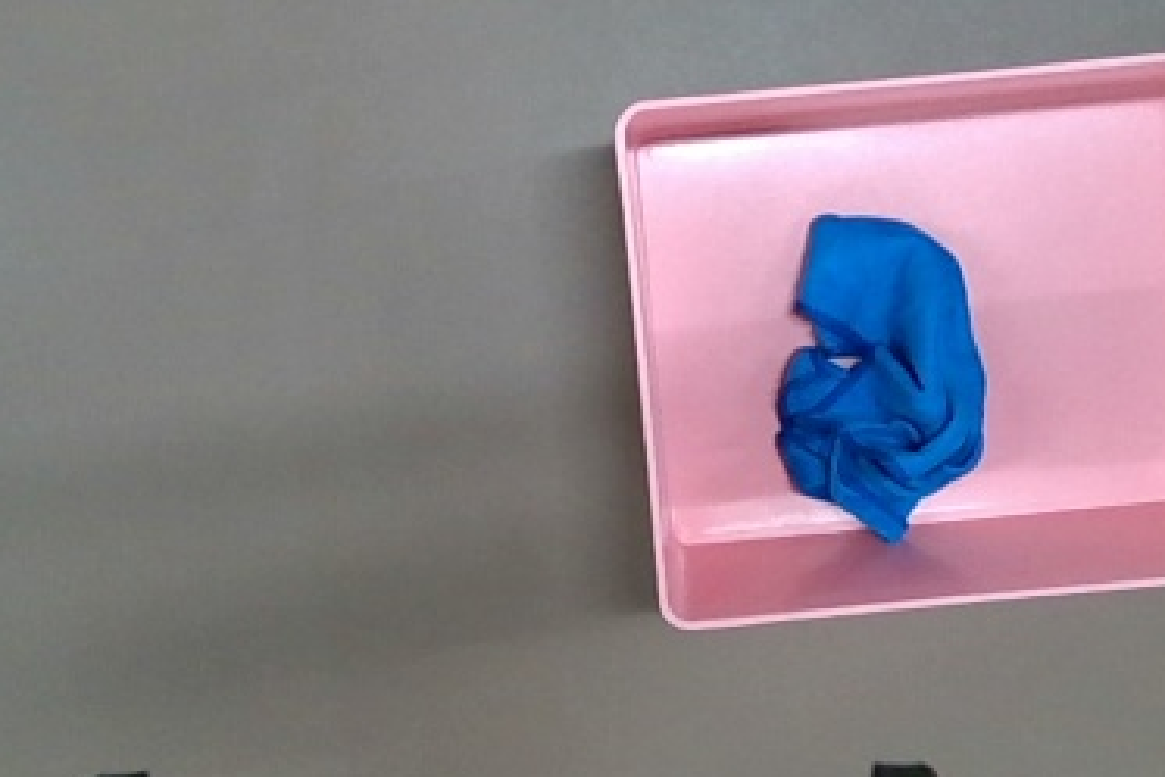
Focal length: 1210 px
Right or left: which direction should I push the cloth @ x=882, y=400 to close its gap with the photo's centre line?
Left
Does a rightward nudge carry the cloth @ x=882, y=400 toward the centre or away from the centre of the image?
Away from the centre
